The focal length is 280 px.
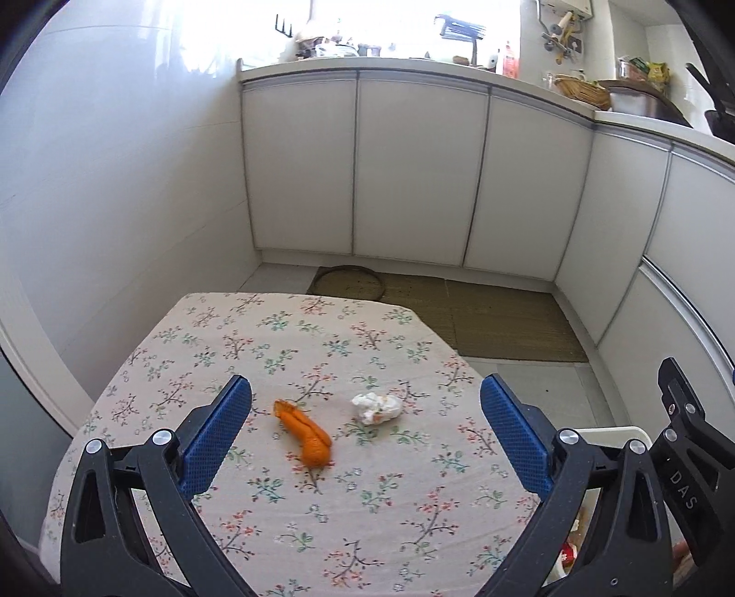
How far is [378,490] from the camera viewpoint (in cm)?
24.2

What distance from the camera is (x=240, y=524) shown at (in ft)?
0.64

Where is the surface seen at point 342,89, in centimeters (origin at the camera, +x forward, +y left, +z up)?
(68.2, 7.3, 63.5)

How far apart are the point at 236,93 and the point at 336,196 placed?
0.52 meters

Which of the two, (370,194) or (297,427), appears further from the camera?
(370,194)

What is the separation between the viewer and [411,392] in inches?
13.79

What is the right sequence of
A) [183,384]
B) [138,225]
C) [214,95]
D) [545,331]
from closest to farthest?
[183,384] < [138,225] < [214,95] < [545,331]

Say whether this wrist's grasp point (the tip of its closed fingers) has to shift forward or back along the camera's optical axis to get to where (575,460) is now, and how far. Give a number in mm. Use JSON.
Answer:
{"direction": "back", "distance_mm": 79}

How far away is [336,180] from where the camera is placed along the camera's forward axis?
0.86 metres

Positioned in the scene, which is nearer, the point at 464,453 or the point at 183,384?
the point at 464,453

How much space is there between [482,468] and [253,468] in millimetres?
251

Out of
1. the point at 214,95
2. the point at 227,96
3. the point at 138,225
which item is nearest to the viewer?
the point at 138,225

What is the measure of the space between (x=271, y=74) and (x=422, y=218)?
2.312ft

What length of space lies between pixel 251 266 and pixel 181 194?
1.580 feet

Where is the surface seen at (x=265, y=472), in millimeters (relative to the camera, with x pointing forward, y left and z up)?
(248, 108, -184)

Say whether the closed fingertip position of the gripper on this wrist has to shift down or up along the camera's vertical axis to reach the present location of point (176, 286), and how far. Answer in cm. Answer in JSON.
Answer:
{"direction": "up", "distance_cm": 7.1}

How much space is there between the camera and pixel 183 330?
0.41m

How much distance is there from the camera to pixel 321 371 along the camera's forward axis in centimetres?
36.3

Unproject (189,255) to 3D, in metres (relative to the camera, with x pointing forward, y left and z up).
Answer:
(0.671, 0.494, 0.126)

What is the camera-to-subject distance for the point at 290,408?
297 millimetres

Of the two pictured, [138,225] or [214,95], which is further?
[214,95]

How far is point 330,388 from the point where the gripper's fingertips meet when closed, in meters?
0.23

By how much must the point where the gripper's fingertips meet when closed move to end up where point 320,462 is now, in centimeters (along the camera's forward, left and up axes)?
(12.4, 4.8, -13.2)

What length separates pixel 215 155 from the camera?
68.5 centimetres

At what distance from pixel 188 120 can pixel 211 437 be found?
0.80 meters

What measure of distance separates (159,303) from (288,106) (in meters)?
0.70

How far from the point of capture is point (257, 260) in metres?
1.09
